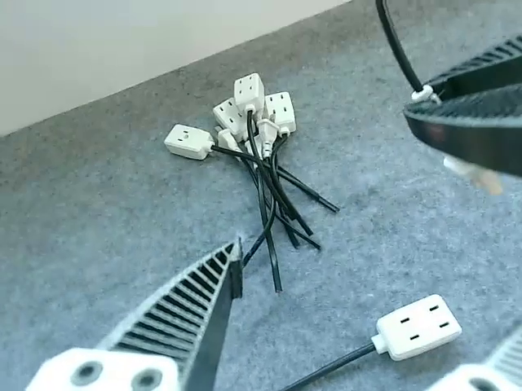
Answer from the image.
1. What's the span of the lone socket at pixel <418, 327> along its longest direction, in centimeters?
5.6 centimeters.
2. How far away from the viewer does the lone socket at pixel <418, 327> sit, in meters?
0.249 meters.
